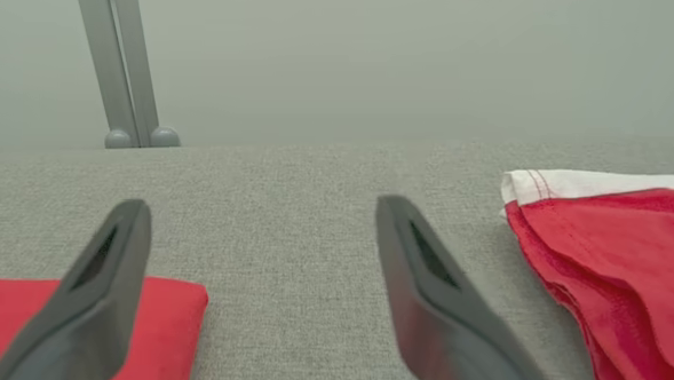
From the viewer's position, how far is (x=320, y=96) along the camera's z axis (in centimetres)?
76.4

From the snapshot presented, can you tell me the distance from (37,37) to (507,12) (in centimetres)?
60.2

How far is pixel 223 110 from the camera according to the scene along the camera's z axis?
2.499 feet

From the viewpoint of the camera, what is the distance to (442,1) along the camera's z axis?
28.24 inches

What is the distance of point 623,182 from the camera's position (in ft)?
1.036

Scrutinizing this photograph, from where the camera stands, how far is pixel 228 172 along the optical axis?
40.7 centimetres

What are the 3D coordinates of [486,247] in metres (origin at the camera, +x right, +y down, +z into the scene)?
(0.080, 0.031, 0.327)

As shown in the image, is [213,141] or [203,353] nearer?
[203,353]

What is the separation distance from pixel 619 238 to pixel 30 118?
0.735 metres

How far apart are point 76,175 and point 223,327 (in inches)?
8.35

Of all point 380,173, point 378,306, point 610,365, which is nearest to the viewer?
point 610,365

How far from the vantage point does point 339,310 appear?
0.282 metres

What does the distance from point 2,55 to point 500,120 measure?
2.219 feet

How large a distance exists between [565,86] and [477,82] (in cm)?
11.3

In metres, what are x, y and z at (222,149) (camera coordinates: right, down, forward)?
(-0.092, -0.032, 0.444)

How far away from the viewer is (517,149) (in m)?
0.443

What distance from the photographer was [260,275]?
11.88 inches

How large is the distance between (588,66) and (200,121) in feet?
1.675

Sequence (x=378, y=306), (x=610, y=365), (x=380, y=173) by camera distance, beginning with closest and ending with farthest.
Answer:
(x=610, y=365)
(x=378, y=306)
(x=380, y=173)

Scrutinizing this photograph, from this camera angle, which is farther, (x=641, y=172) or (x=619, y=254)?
(x=641, y=172)

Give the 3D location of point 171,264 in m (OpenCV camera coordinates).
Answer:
(-0.092, 0.042, 0.306)

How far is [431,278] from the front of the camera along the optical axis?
0.091 meters

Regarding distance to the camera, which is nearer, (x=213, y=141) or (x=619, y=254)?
(x=619, y=254)
